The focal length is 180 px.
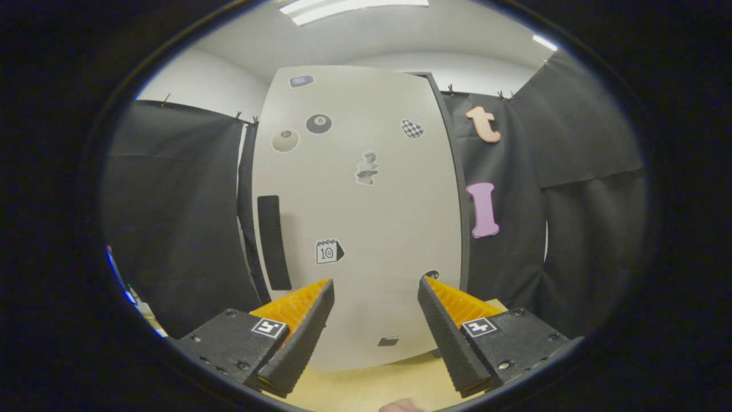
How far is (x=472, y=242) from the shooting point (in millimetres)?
774

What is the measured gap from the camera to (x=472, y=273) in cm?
76.9

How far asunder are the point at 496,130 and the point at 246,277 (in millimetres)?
1753

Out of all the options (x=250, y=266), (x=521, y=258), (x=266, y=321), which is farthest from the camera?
(x=250, y=266)

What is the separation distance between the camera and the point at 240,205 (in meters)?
0.954

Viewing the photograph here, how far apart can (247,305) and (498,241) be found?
150.3cm

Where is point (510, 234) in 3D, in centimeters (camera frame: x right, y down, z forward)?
(70.2, 15.4, 71.9)

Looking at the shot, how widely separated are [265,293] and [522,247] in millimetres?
1540

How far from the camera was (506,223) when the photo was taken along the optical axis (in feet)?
2.388

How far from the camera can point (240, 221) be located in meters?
0.952

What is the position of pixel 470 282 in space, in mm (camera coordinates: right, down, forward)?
(505, 434, 768)

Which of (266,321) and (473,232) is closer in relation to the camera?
(266,321)

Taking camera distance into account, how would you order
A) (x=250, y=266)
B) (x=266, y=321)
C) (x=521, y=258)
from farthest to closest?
(x=250, y=266) → (x=521, y=258) → (x=266, y=321)

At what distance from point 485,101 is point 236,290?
195.7 centimetres

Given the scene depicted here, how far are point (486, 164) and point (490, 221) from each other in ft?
1.055

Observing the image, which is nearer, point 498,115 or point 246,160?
point 498,115

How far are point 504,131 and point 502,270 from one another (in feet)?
2.783

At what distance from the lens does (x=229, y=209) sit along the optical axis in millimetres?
855

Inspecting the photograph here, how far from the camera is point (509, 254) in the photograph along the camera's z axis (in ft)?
2.351

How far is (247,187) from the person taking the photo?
949 mm

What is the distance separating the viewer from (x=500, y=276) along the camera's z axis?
727 millimetres

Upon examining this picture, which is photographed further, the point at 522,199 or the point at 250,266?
the point at 250,266

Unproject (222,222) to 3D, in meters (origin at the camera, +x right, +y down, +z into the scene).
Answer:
(-0.859, 0.093, 0.795)
